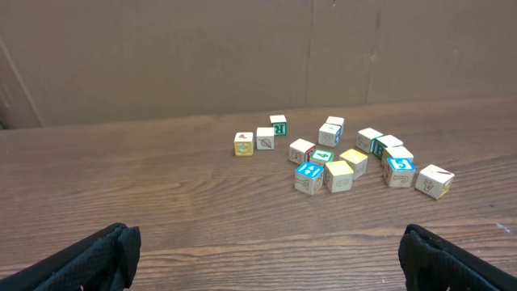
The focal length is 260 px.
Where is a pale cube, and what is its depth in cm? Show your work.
Pixel: (352, 157)
Endpoints: (349, 150), (363, 173)
Size in pixels = sqrt((363 - 349)^2 + (173 - 150)^2) = 27 px
True size: about 3.9 cm
Distance from the camera = focal length * true size / size in pixels = 260 * 3.9 / 27 = 37.6 cm
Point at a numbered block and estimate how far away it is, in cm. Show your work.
Pixel: (338, 170)
Endpoints: (339, 161), (339, 191)
Size in pixels = 191 - 161 = 30 px
True size: about 4.2 cm
Distance from the camera = focal length * true size / size in pixels = 260 * 4.2 / 30 = 36.4 cm
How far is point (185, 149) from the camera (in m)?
0.485
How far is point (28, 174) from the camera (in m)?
0.434
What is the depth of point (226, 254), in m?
0.285
